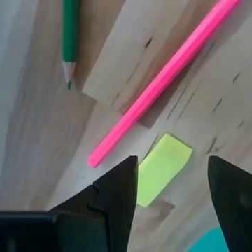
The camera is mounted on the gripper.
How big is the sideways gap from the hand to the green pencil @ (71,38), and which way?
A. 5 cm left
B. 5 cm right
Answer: A
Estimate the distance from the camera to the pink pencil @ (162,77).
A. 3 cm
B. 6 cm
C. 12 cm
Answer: C
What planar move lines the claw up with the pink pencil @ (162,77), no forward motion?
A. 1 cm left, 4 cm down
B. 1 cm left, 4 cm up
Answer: B
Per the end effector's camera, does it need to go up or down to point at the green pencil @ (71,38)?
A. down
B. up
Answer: B
